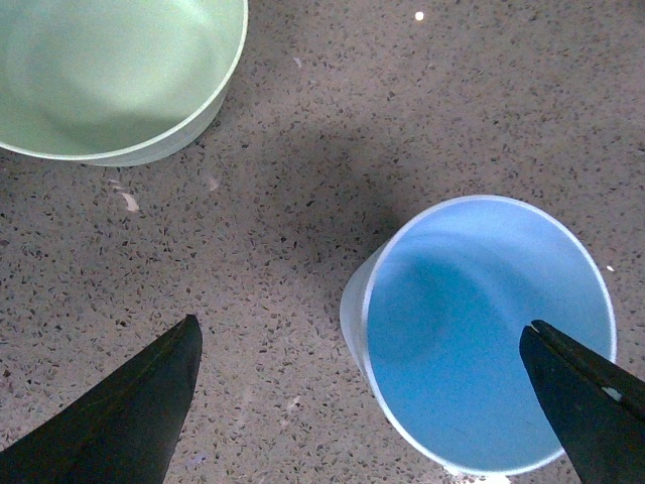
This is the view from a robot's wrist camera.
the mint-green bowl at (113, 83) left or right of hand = left
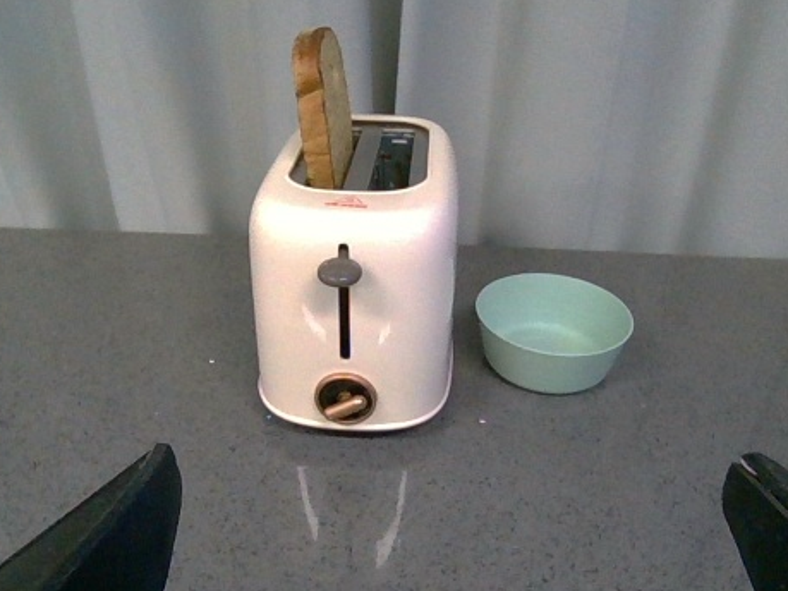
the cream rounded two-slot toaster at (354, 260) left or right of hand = left
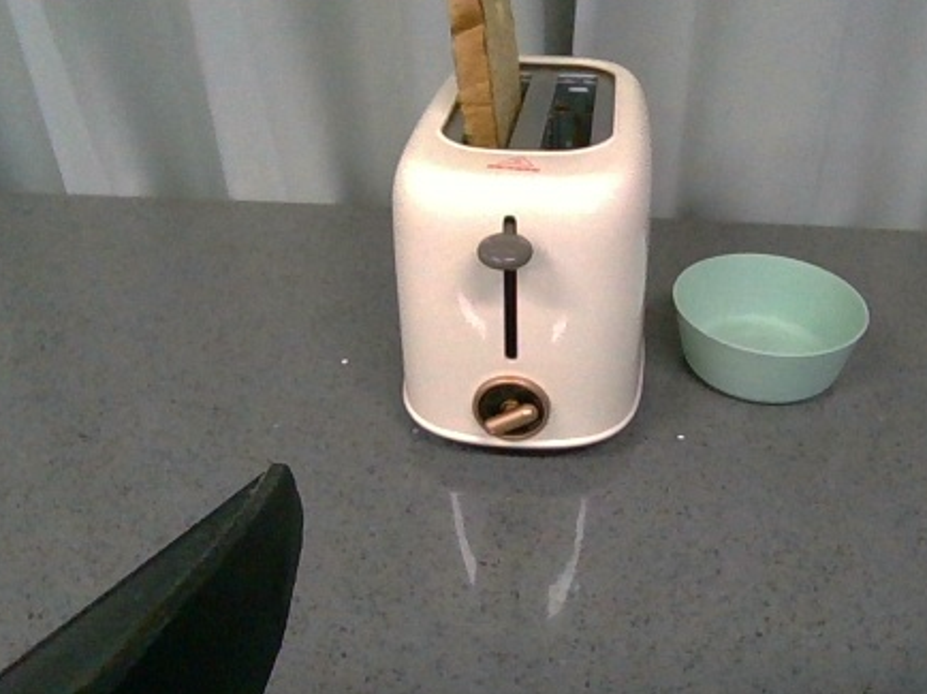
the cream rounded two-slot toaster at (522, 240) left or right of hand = left
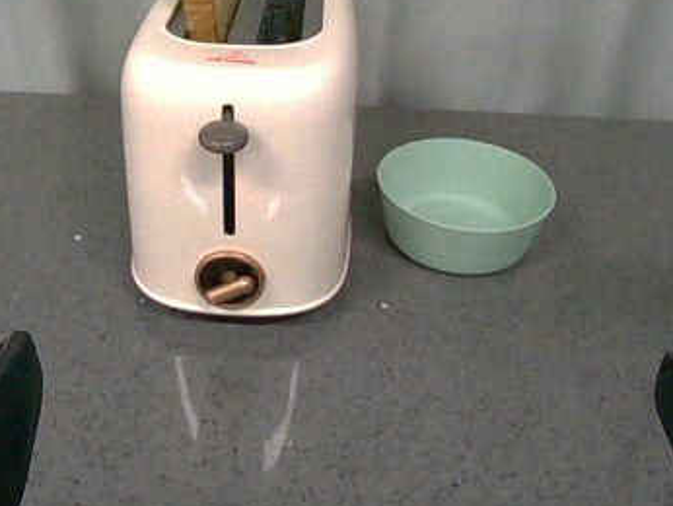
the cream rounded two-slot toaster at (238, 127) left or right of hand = left
